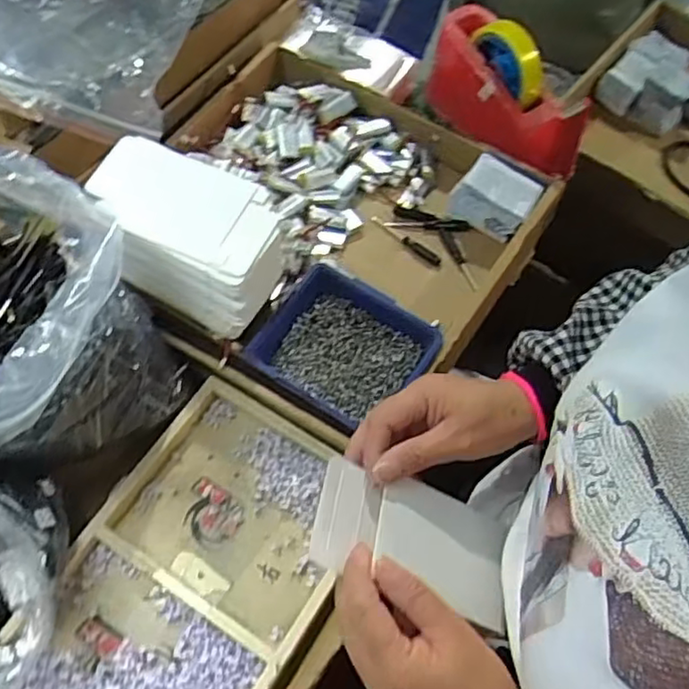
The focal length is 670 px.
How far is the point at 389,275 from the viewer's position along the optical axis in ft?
2.27

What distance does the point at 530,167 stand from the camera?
68.6 centimetres

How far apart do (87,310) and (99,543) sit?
0.21m

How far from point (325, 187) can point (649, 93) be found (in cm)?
54.8

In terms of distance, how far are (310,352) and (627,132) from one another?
2.121ft

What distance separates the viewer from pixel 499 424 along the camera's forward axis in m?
0.41

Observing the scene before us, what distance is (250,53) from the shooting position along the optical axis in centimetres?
77.9

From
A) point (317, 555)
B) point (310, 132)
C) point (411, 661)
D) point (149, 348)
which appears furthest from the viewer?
point (310, 132)

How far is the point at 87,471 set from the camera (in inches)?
23.53

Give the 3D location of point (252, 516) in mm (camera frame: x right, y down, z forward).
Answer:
(-79, 147, 574)

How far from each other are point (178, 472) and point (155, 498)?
0.03 metres

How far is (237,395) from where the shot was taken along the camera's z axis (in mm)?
603

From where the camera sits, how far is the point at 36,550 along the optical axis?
1.666 feet

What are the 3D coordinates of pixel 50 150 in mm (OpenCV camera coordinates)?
(-292, -193, 665)

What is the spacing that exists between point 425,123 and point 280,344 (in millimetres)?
302

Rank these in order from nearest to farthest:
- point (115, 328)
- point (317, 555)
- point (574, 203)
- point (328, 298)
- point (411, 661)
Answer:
point (411, 661), point (317, 555), point (115, 328), point (328, 298), point (574, 203)

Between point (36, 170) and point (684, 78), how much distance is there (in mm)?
888

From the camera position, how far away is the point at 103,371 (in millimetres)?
509

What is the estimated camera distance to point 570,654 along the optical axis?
27.7 cm

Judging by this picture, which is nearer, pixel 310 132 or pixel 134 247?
pixel 134 247

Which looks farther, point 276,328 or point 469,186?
point 469,186

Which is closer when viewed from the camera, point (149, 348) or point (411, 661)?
point (411, 661)

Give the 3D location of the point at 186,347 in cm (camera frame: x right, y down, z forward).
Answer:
(-14.2, 0.3, 60.1)
